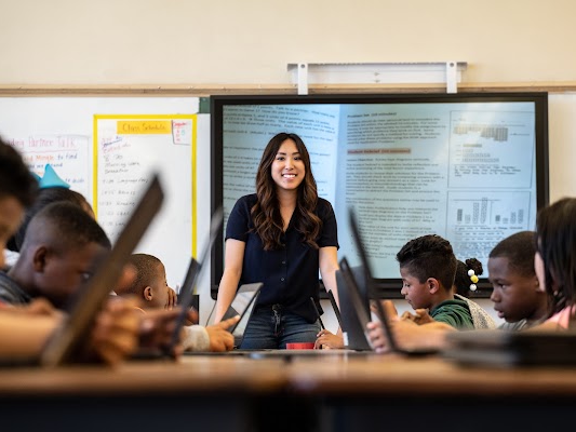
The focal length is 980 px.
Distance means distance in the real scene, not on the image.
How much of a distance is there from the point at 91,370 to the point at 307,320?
3.21 metres

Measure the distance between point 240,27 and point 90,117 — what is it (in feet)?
2.99

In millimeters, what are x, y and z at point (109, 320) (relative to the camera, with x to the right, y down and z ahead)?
(-229, 134, 1255)

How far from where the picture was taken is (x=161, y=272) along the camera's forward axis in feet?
12.2

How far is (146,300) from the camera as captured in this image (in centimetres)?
349

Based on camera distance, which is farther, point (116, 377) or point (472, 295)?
point (472, 295)

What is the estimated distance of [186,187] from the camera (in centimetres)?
504

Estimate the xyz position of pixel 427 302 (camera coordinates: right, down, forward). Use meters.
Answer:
(0.53, 0.33, 3.74)

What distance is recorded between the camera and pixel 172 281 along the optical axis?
4.95 meters

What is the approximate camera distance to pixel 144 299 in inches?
137

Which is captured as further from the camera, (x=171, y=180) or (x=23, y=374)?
(x=171, y=180)

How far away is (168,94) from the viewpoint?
507cm

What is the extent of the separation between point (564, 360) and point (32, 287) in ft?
4.10

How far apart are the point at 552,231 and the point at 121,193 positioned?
10.5 ft

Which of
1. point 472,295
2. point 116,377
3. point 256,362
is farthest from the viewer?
point 472,295

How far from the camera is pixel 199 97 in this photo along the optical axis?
5.06 m

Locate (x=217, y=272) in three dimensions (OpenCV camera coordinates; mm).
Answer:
(-355, 287, 4932)

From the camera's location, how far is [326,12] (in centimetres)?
512

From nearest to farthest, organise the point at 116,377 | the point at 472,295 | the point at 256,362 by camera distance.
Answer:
1. the point at 116,377
2. the point at 256,362
3. the point at 472,295

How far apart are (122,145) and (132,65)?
0.43 meters

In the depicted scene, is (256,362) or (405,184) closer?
(256,362)

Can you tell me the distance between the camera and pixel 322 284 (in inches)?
188

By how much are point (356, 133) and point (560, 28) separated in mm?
1223
